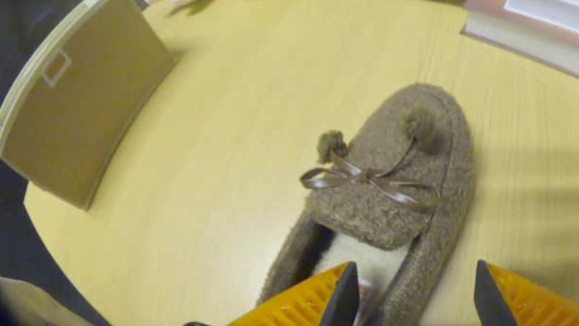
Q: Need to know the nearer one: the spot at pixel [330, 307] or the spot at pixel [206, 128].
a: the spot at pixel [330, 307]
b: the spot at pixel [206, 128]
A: a
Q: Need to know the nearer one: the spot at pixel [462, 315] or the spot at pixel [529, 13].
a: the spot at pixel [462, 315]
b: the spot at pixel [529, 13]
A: a
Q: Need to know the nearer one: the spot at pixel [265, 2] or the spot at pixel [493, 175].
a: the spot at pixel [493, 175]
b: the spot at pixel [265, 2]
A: a
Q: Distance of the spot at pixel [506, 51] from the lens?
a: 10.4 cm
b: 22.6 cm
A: b
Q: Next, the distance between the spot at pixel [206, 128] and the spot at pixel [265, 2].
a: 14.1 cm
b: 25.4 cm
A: b
